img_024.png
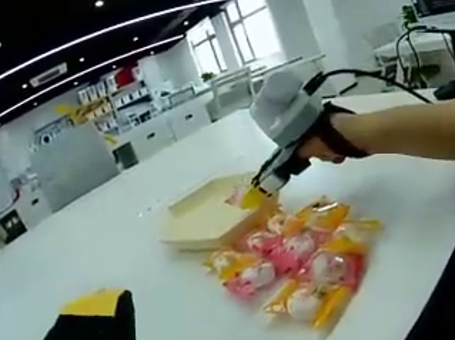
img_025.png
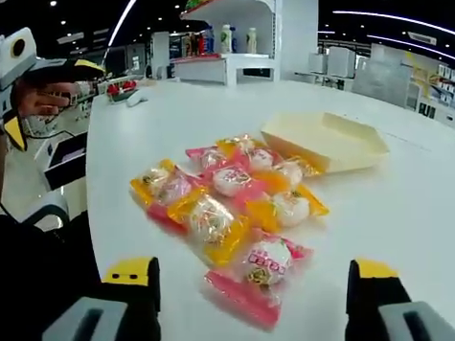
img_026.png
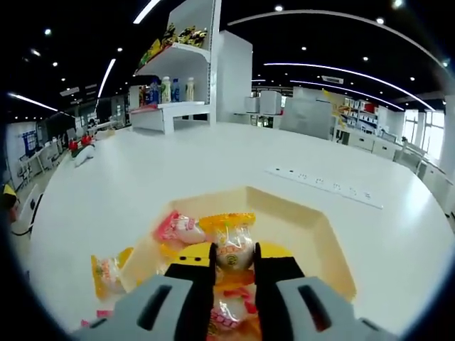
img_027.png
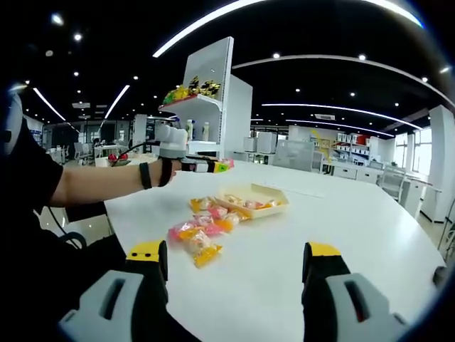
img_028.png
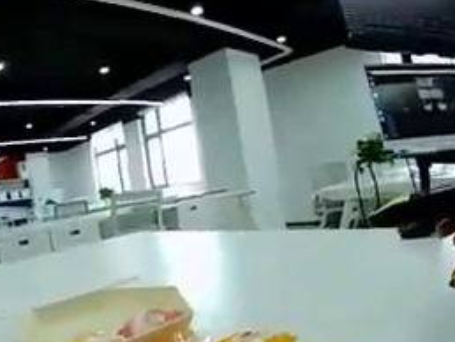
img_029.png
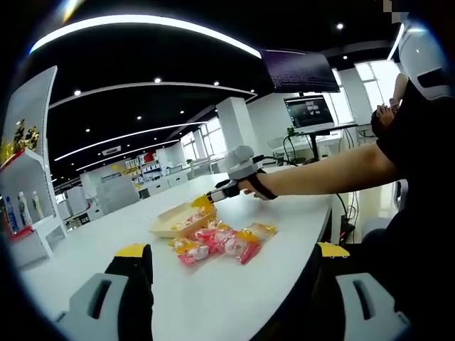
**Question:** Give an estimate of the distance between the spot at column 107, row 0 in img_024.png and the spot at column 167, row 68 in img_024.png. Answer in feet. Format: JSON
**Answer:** {"value_ft": 6.8}

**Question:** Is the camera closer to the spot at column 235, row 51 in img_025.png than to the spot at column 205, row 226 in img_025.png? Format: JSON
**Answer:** {"value": false}

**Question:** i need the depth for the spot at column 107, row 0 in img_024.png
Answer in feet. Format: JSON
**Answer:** {"value_ft": 12.6}

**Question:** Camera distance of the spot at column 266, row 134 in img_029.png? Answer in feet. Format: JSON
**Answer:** {"value_ft": 16.4}

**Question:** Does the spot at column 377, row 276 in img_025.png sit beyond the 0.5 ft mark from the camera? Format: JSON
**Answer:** {"value": false}

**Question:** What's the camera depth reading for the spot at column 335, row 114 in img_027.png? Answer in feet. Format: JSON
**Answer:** {"value_ft": 15.0}

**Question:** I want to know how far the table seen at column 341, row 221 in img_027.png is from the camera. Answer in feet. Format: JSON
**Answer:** {"value_ft": 1.0}

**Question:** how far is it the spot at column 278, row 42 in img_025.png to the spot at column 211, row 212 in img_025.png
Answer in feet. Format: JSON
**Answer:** {"value_ft": 3.9}

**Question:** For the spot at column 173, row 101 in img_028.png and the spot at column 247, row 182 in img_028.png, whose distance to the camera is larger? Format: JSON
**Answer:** {"value": "spot at column 173, row 101 in img_028.png"}

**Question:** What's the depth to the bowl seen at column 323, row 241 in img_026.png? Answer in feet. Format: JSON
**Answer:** {"value_ft": 0.4}

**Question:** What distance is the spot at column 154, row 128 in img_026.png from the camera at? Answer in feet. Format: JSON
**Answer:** {"value_ft": 2.6}

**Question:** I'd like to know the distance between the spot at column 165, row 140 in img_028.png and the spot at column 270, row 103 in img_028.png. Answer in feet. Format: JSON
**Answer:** {"value_ft": 5.5}

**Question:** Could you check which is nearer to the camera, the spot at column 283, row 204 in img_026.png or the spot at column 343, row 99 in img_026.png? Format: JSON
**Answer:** {"value": "spot at column 283, row 204 in img_026.png"}

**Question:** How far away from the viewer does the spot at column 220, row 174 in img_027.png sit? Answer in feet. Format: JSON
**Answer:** {"value_ft": 2.6}

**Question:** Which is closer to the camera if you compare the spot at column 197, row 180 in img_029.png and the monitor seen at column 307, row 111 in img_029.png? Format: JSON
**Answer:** {"value": "monitor seen at column 307, row 111 in img_029.png"}

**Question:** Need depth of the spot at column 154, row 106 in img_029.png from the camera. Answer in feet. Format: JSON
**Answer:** {"value_ft": 11.6}

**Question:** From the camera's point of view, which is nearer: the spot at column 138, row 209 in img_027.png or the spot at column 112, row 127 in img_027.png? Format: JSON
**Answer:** {"value": "spot at column 138, row 209 in img_027.png"}

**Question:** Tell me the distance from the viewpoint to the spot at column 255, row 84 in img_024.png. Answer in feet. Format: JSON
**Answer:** {"value_ft": 9.9}

